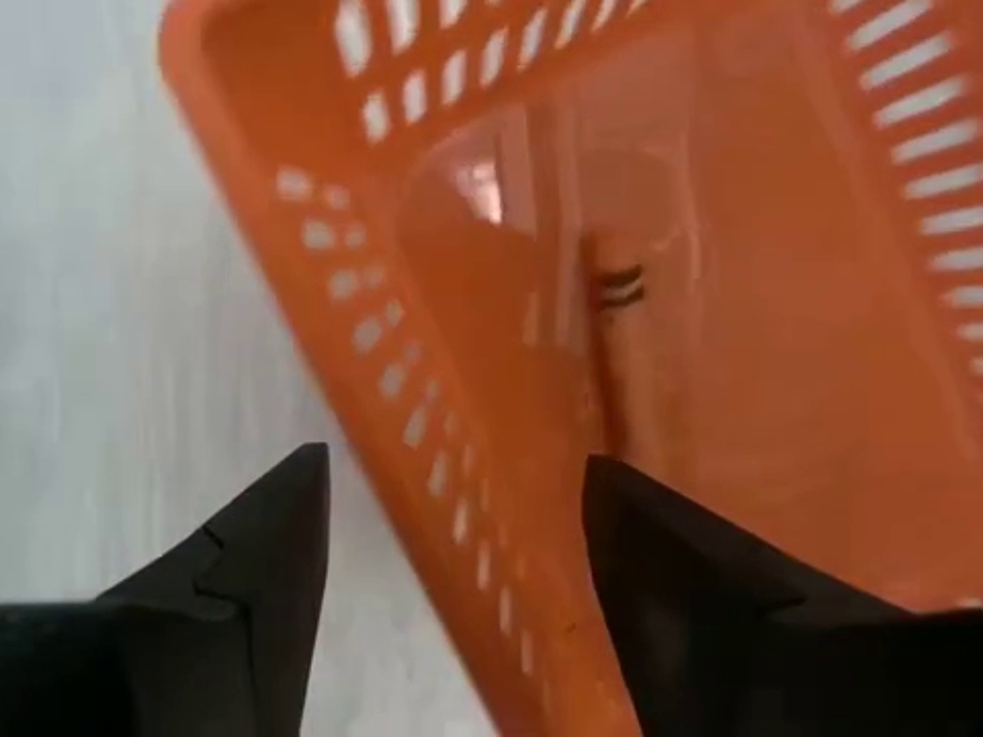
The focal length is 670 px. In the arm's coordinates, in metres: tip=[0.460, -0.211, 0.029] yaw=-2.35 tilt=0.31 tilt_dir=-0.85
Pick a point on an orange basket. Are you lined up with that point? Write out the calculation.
Orange basket: at (476, 152)
Going straight down, the gripper lands at: (450, 469)
Gap right in the picture: about 0.005 m
Gap up in the picture: about 0.059 m
Picture right, in the arm's axes = (cos(yaw), sin(yaw)) = (cos(-2.35), sin(-2.35)) = (-0.703, -0.711)
Picture up, in the arm's axes = (-sin(yaw), cos(yaw)) = (0.711, -0.703)
Move = gap right * picture right + gap up * picture up = 0.005 * (-0.703, -0.711) + 0.059 * (0.711, -0.703) = (0.038, -0.045) m
New position = tip + move = (0.460, -0.211) + (0.038, -0.045) = (0.498, -0.256) m
Length of the move = sqrt(0.038^2 + (-0.045)^2) = 0.059 m
Lined up (within 0.02 m)? 0.059 >= 0.02, so no
